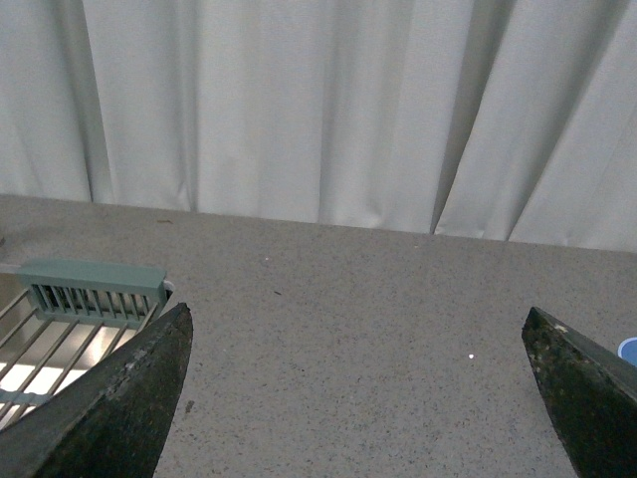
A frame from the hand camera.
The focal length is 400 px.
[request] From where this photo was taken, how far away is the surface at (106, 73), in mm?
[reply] 543
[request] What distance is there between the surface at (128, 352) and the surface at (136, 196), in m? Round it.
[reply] 0.65
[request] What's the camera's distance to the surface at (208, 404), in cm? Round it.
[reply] 38
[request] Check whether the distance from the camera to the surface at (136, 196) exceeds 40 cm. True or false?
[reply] True
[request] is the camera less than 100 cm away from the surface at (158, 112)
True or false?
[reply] True
